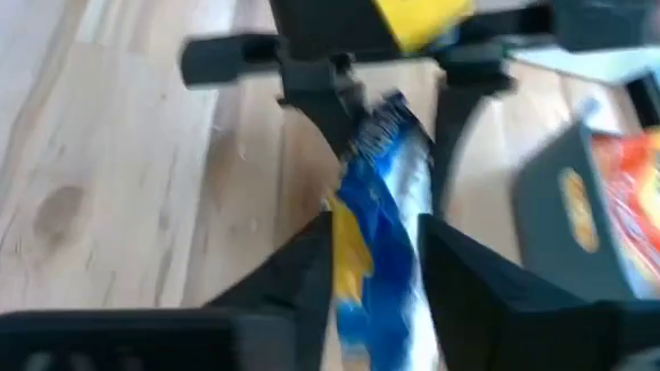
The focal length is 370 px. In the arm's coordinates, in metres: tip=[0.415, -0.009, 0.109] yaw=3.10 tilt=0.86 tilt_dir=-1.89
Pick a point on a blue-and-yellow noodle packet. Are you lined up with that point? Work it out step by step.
Blue-and-yellow noodle packet: at (380, 199)
Spot straight below the gripper: (374, 233)
Gap right in the picture ≈ 0.003 m
Gap up in the picture ≈ 0.011 m
Picture right, in the arm's axes = (cos(yaw), sin(yaw)) = (cos(3.10), sin(3.10)) = (-0.999, 0.042)
Picture up, in the arm's axes = (-sin(yaw), cos(yaw)) = (-0.042, -0.999)
Move = gap right × picture right + gap up × picture up = 0.003 × (-0.999, 0.042) + 0.011 × (-0.042, -0.999) = (-0.003, -0.011) m
Goal = tip + move = (0.415, -0.009) + (-0.003, -0.011) = (0.412, -0.020) m
Length of the move = √((-0.003)² + (-0.011)²) = 0.011 m
Lined up (within 0.02 m)? 0.011 < 0.02, so yes
